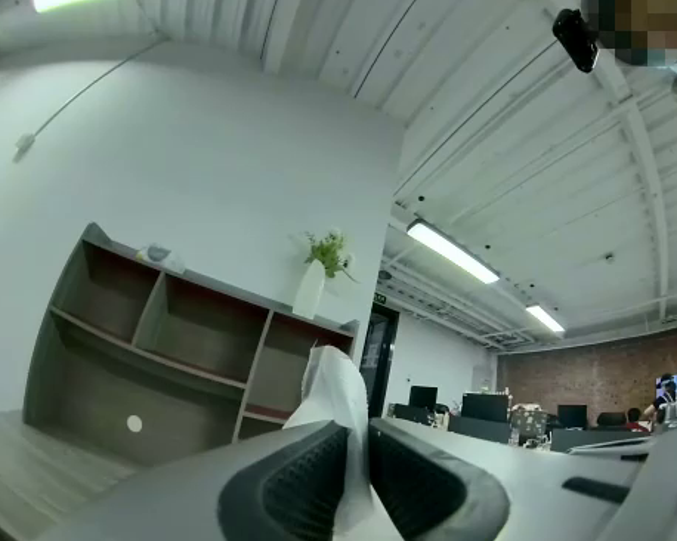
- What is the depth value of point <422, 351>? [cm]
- Roughly 356.5 centimeters.
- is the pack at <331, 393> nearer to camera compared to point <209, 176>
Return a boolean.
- true
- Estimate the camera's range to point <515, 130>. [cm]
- I'd estimate 120.5 centimeters.
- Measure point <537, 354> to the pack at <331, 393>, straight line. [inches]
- They're about 221.7 inches apart.
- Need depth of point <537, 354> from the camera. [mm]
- That's 3476 millimeters.
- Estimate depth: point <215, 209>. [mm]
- Point <215, 209> sits about 749 millimeters away.
